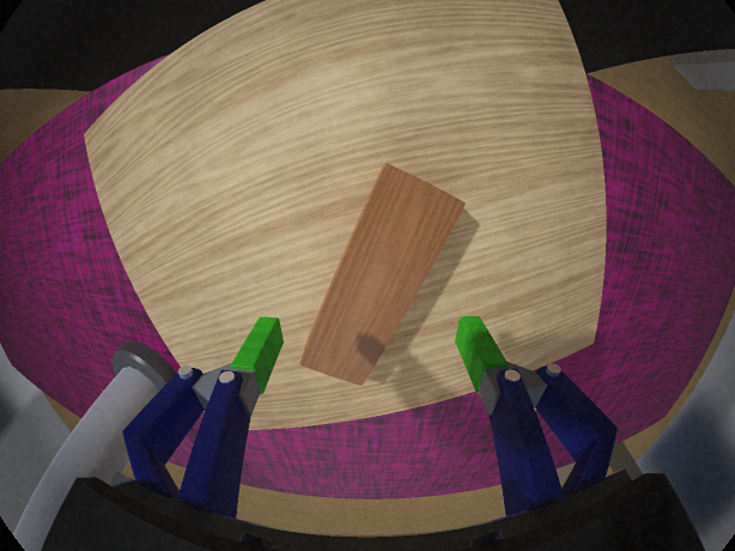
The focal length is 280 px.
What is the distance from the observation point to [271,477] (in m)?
0.285

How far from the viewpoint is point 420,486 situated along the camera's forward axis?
11.44 inches

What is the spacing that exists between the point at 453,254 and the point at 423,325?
5.3 centimetres

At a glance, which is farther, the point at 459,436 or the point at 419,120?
the point at 459,436

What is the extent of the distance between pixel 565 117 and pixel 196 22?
0.864 meters

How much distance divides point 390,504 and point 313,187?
2493 millimetres

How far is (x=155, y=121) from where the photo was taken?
127 millimetres

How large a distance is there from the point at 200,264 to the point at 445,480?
1.225 feet

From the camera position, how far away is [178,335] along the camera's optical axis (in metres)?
0.192

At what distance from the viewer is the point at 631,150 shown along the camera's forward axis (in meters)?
0.129

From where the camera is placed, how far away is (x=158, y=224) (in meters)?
0.156

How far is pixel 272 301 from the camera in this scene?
178 mm

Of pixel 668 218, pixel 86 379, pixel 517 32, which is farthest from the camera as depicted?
pixel 86 379

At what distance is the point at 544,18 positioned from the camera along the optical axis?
3.86 inches

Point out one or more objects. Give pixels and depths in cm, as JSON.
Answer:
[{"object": "block", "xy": [380, 273], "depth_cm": 14.4}]

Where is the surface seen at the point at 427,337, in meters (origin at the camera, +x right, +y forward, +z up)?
(0.042, 0.189, -0.043)

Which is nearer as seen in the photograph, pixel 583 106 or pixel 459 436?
pixel 583 106

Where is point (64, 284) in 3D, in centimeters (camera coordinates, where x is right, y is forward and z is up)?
(-34.3, 17.6, -1.1)
